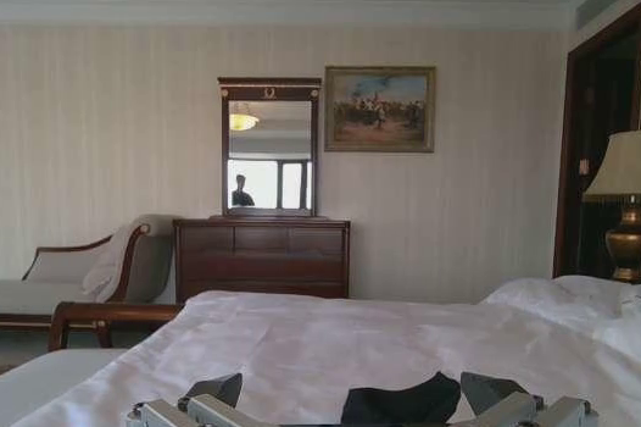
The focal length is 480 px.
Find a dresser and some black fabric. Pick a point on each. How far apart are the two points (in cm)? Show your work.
Dresser: pixel (255, 254), depth ≈ 312.0 cm
Black fabric: pixel (430, 400), depth ≈ 56.9 cm
Offset across the image ≈ 64.1 cm
Depth offset = 312.0 − 56.9 = 255.1 cm
Total distance = √(offset across the image² + depth offset²) = √(64.1² + 255.1²) = 263.0 cm
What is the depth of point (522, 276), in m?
3.597
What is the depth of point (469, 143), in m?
3.505
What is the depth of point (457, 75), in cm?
345.1
